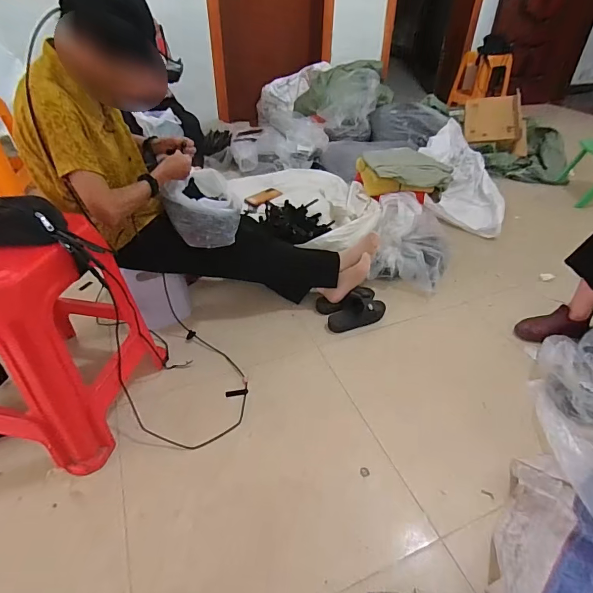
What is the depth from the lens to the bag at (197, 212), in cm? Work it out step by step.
Edge pixels: (198, 167), (198, 248)
Real size parallel to the image plane ~ 23.9 cm
Apparent size = 248 - 167 = 81 px
Focal length ~ 400 px
Depth = focal length * real size / apparent size = 400 * 23.9 / 81 = 118.0 cm
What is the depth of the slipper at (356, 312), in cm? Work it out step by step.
Edge pixels: (327, 321), (385, 304)
Real size parallel to the image plane ~ 19.8 cm
Apparent size = sqrt((385 - 327)**2 + (321 - 304)**2) = 60 px
Depth = focal length * real size / apparent size = 400 * 19.8 / 60 = 132.0 cm
